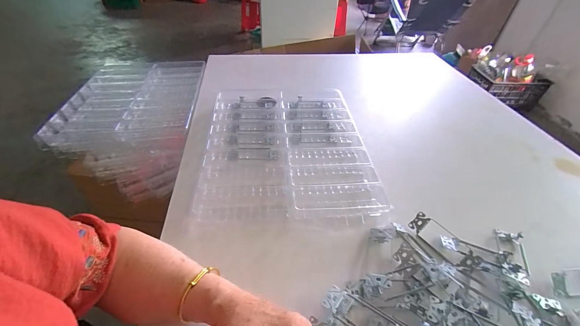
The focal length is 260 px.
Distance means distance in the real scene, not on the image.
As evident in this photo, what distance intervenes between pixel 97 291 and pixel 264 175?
308 millimetres

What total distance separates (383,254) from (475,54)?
90.61 inches

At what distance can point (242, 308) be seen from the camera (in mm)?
256

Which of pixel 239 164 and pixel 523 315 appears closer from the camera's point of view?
pixel 523 315

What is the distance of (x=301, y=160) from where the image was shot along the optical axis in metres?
0.565

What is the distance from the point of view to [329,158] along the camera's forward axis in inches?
22.48

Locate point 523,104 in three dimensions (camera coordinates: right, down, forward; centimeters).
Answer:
(169.9, -42.4, 189.3)

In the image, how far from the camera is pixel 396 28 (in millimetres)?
2441

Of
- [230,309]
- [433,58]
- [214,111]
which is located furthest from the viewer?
[433,58]

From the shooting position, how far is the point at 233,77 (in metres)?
0.943

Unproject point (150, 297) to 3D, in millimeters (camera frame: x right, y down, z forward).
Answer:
(-163, 156, 303)

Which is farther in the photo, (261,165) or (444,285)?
(261,165)

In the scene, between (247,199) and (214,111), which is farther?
(214,111)

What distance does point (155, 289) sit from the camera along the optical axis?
0.990 feet

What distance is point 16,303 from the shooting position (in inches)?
7.86

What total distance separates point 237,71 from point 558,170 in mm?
922

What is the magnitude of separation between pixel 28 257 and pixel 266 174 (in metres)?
0.355

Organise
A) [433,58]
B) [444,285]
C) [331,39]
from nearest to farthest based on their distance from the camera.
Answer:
[444,285] < [433,58] < [331,39]

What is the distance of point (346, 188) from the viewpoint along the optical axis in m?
0.492

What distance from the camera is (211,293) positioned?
0.282 meters

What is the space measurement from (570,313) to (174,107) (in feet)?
2.865

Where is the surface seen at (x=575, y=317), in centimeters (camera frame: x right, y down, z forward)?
(37.5, 20.3, 34.3)

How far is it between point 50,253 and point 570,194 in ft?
2.705
